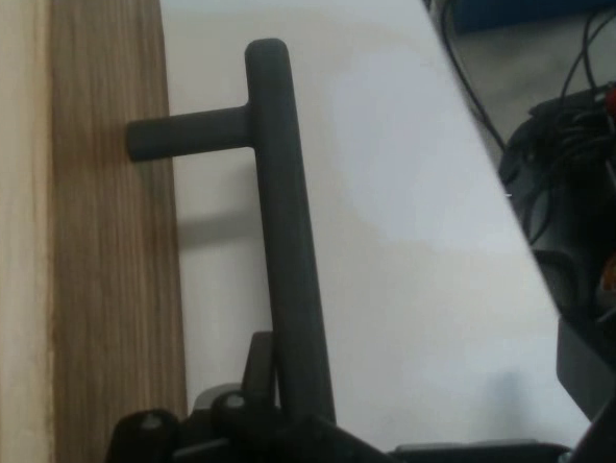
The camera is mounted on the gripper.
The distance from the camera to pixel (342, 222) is 26.0 cm.
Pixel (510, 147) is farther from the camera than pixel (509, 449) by 59.7 cm.
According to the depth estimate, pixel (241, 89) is 28.4 cm from the camera.
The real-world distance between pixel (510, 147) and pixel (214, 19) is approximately 49.1 cm.
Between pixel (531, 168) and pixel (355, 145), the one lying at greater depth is pixel (531, 168).
